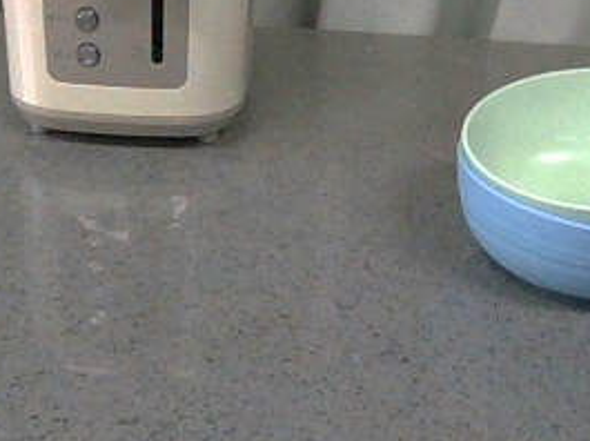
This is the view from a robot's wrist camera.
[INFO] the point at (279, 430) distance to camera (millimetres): 339
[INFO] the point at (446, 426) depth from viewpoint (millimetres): 351
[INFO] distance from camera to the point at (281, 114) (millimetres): 628
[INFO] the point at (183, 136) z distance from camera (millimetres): 560
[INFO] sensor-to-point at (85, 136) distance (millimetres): 568
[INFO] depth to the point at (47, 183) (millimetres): 508
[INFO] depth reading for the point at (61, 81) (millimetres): 528
